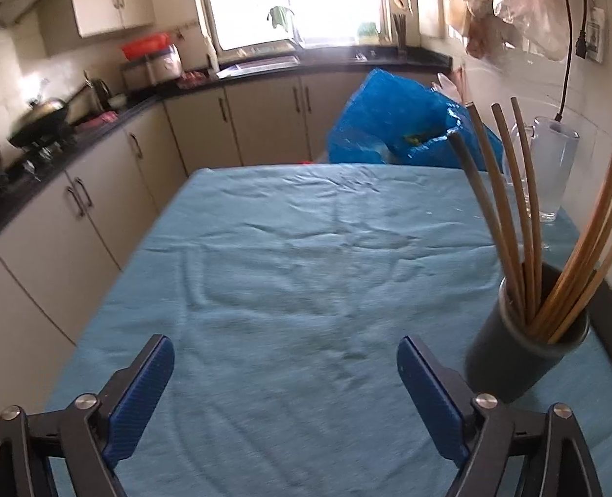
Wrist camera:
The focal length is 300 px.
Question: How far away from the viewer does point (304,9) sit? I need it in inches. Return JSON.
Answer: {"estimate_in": 57.7}

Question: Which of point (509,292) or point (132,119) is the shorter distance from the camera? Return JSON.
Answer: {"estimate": "point (509,292)"}

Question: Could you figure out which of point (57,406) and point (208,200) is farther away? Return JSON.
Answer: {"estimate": "point (208,200)"}

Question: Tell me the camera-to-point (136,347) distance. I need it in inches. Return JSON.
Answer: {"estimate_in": 10.8}

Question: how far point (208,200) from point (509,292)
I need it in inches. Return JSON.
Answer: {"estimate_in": 17.7}

